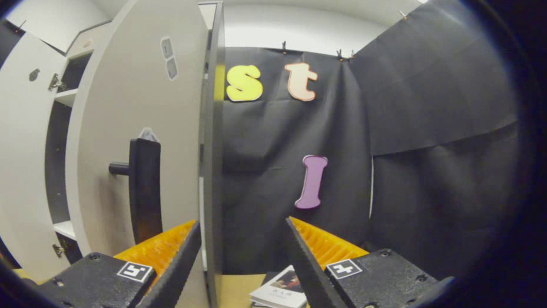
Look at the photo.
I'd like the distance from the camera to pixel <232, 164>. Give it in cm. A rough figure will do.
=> 86 cm.
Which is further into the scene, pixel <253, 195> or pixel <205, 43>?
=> Pixel <253, 195>.
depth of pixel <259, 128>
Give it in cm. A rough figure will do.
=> 90 cm.
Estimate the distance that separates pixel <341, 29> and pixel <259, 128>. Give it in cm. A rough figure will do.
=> 125 cm.
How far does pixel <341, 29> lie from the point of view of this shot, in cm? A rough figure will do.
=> 117 cm.
